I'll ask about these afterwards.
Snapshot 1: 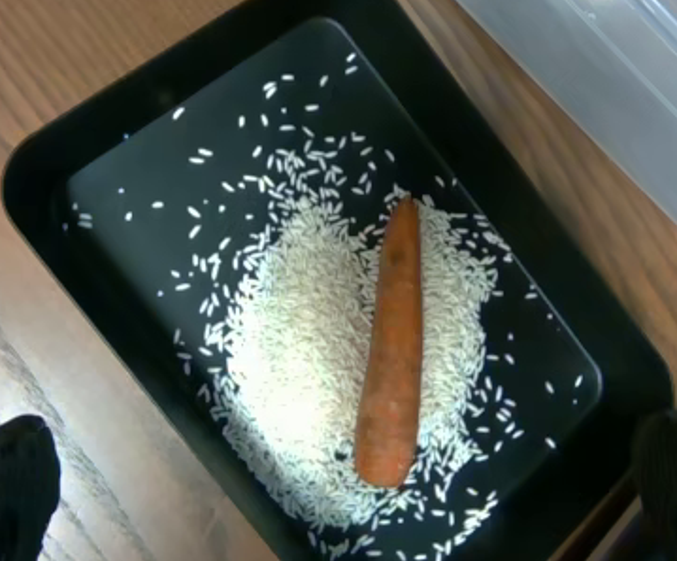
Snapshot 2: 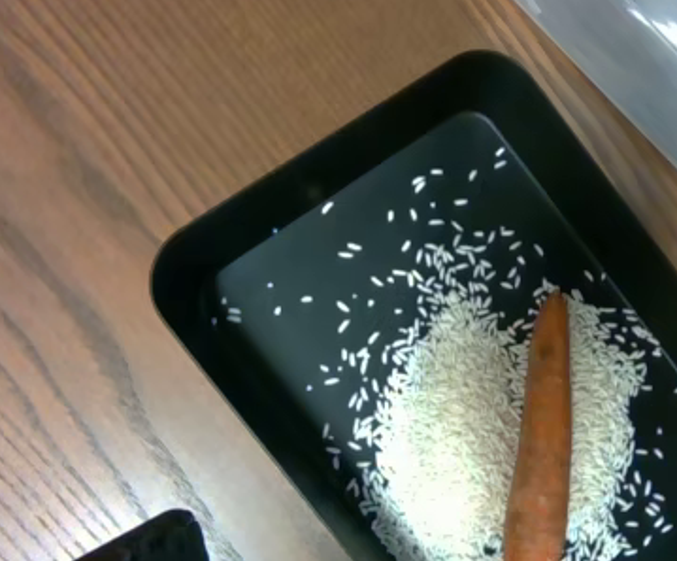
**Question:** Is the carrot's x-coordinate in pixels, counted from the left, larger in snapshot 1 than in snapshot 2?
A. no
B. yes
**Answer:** A

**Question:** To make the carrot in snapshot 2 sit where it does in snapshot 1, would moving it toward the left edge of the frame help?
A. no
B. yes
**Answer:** B

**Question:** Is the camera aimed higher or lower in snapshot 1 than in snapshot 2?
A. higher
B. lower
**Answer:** B

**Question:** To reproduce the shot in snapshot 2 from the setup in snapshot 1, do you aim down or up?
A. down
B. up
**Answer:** B

